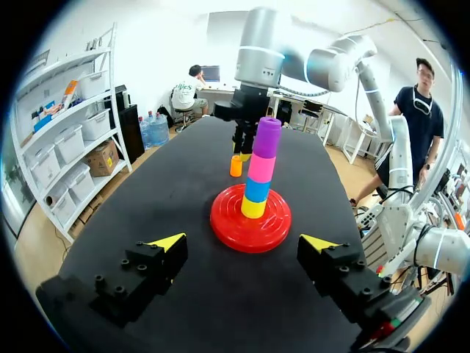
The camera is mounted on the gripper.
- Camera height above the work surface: 26.9 centimetres
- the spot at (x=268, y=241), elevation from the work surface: 2.2 centimetres
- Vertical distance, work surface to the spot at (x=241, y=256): 0.0 centimetres
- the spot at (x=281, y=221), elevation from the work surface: 2.4 centimetres
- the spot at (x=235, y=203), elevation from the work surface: 2.4 centimetres
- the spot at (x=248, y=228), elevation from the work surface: 2.4 centimetres
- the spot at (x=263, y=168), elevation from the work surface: 14.1 centimetres
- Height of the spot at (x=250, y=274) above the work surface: 0.0 centimetres
